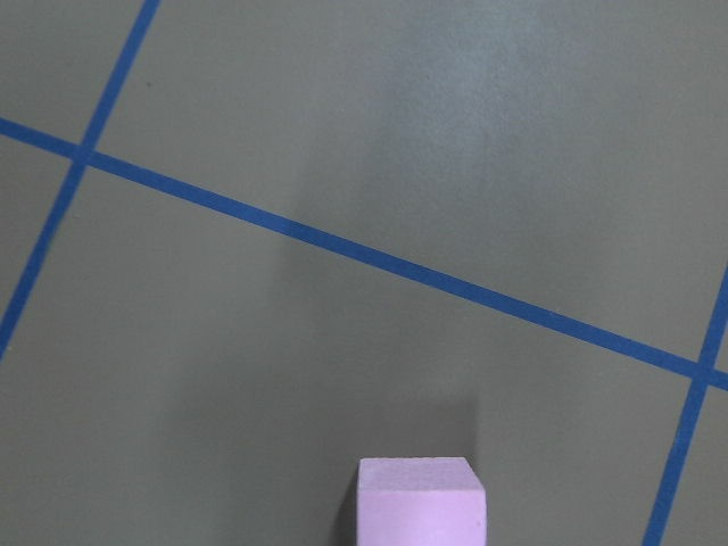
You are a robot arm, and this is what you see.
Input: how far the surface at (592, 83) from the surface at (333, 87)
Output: 16.2 cm
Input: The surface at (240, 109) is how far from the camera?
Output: 32.9 cm
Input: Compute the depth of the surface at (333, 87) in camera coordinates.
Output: 33.0 cm
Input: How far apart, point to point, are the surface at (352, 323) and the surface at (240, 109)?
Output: 15.1 cm
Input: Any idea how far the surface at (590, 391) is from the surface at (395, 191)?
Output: 16.7 cm
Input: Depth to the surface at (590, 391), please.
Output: 31.0 cm
